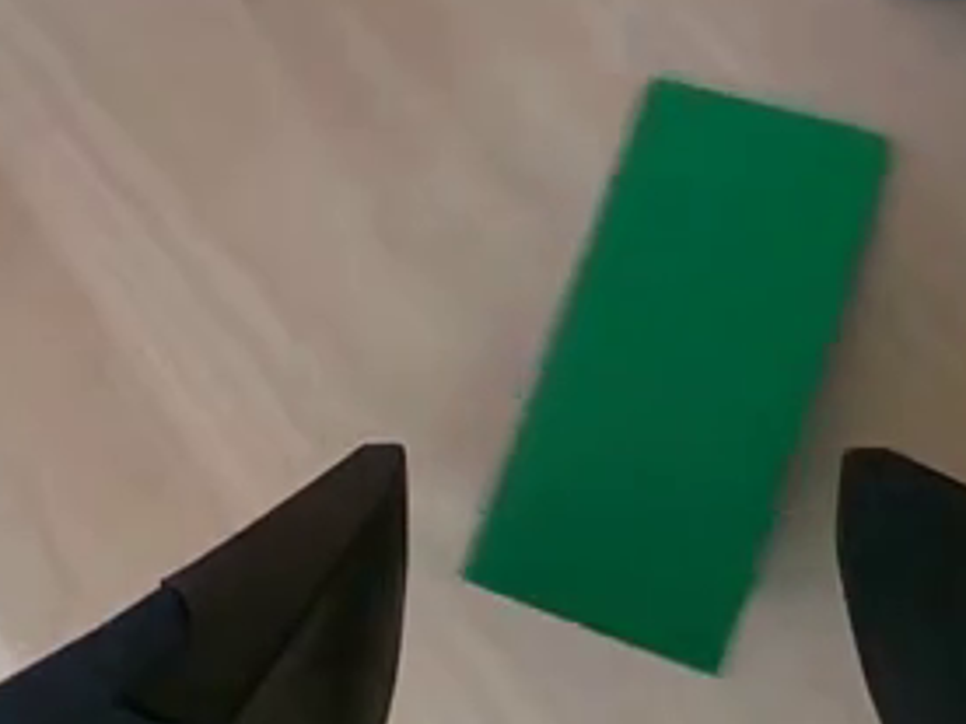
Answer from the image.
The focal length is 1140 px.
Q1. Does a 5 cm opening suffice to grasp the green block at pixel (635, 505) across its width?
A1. Yes.

